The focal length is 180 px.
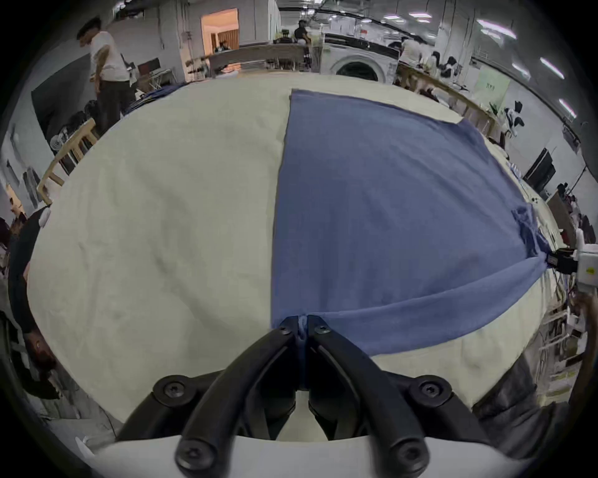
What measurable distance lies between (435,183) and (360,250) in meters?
0.195

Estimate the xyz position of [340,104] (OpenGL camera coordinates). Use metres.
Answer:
(0.084, 0.275, -0.285)

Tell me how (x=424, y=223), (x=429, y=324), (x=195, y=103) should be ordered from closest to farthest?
(x=429, y=324) < (x=424, y=223) < (x=195, y=103)

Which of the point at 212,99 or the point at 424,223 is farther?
the point at 212,99

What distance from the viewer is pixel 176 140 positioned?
8.22 inches

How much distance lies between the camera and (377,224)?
0.650 ft

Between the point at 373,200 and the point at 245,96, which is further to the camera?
the point at 245,96

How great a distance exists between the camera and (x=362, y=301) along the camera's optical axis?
169 millimetres

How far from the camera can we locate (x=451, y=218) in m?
0.206

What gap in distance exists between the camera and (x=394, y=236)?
195 mm

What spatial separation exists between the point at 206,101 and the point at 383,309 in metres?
0.528

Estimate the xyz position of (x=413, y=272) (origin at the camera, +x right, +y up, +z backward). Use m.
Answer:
(0.133, -0.039, -0.177)

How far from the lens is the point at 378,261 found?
0.184 metres

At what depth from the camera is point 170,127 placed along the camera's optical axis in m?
0.235

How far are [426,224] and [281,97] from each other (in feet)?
1.214

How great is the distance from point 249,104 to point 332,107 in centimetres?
16.4

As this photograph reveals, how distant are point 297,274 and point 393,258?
11.2 centimetres

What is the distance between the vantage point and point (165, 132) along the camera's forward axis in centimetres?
22.8

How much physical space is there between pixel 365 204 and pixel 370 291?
103 millimetres

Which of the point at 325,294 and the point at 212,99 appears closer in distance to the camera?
the point at 325,294

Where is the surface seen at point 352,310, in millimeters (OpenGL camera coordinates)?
(53, -71, -165)

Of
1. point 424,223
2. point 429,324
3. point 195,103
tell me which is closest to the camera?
point 429,324

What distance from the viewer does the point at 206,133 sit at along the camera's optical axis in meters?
0.216
